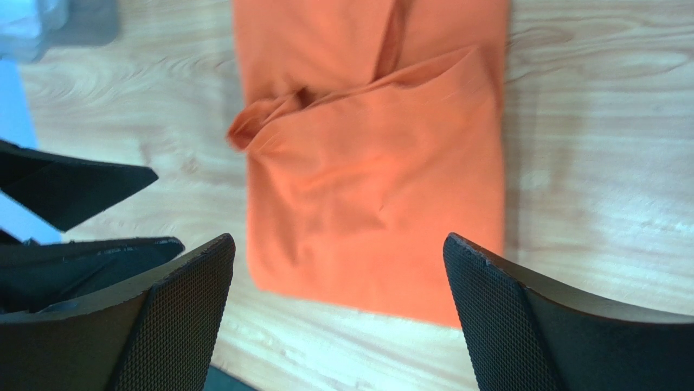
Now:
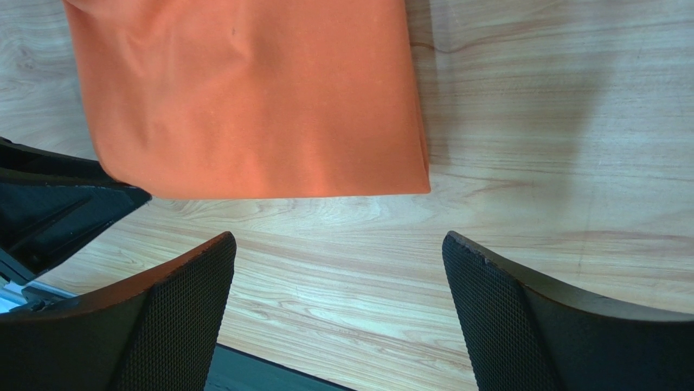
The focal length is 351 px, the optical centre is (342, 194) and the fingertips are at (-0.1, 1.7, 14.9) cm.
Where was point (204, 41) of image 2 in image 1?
[355, 206]
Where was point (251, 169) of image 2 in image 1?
[372, 293]
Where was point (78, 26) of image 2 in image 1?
[255, 168]
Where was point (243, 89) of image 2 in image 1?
[380, 247]
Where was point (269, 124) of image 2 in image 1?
[393, 268]
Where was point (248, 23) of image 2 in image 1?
[395, 211]
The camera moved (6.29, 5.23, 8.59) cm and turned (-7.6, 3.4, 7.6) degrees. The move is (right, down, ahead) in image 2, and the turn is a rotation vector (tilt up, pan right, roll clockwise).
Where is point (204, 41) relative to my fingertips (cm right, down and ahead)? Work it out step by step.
Same point in image 1: (355, 206)
Lens distortion: small
Without the rotation = (355, 206) rotated by (7.6, -3.4, -7.6) degrees = (333, 159)
Parallax in x = 333 - 204 = 129 px
Pixels from centre = 333 - 342 = -9 px
Depth = (focal length · move right - pixels from centre · move ahead) / parallax = (351 · 6.29 - (-9) · 8.59) / 129 = (2207.79 - (-77.31)) / 129 = 2285.1 / 129 = 17.7 cm
Right of the camera ≈ -7.1 cm
Down from the camera ≈ -7.9 cm
From the fingertips = (right, down, depth) - fingertips = (-7.1, -7.9, 17.7) - (-0.1, 1.7, 14.9) = (-7.0, -9.6, 2.8) cm
If I closed now, would that point be between the fingertips? no
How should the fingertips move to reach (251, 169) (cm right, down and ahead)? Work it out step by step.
Same point in image 1: (372, 293)
Lens distortion: small
Without the rotation = (372, 293) rotated by (7.6, -3.4, -7.6) degrees = (360, 241)
Parallax in x = 360 - 251 = 109 px
Pixels from centre = 360 - 342 = 18 px
Depth = (focal length · move right - pixels from centre · move ahead) / parallax = (351 · 6.29 - 18 · 8.59) / 109 = (2207.79 - 154.62) / 109 = 2053.17 / 109 = 18.8 cm
Right of the camera = (x - centre x) · depth / focal length = (251 - 342) · 18.8 / 351 = -4.9 cm
Down from the camera = (y - centre y) · depth / focal length = (169 - 194) · 18.8 / 351 = -1.3 cm
From the fingertips = (right, down, depth) - fingertips = (-4.9, -1.3, 18.8) - (-0.1, 1.7, 14.9) = (-4.8, -3.0, 3.9) cm
If I closed now, would that point be between the fingertips? no
